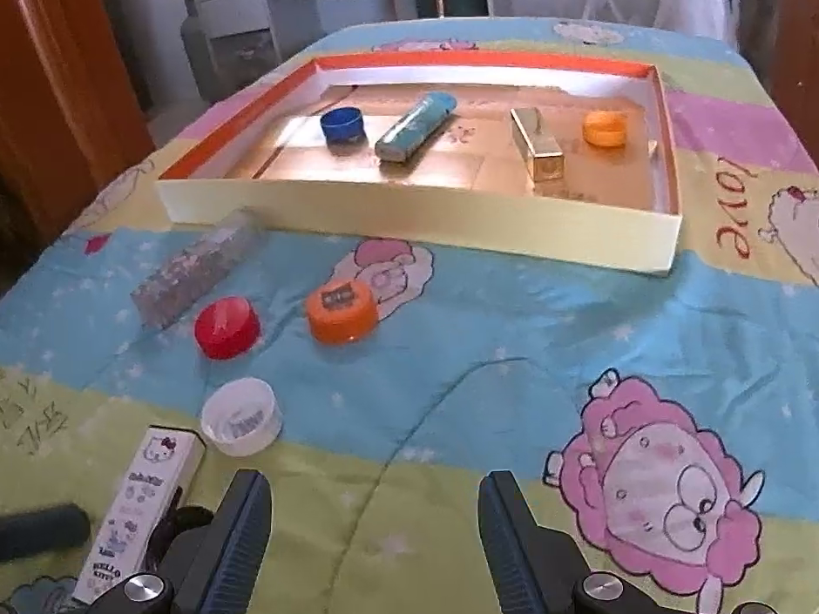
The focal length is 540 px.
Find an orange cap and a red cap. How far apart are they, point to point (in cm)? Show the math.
Orange cap: at (342, 311), depth ≈ 22.5 cm
Red cap: at (226, 327), depth ≈ 23.3 cm
Offset in the image plane ≈ 5.3 cm
Depth offset = 23.3 - 22.5 = 0.8 cm
Straight-line distance = √(offset in the image plane² + depth offset²) = √(5.3² + 0.8²) = 5.4 cm
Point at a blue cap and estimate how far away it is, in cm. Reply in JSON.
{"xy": [342, 126], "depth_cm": 34.7}
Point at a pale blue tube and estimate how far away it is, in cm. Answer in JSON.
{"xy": [424, 118], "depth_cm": 33.8}
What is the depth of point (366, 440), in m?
0.192
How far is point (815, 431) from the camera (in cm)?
15.5
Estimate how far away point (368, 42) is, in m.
0.591
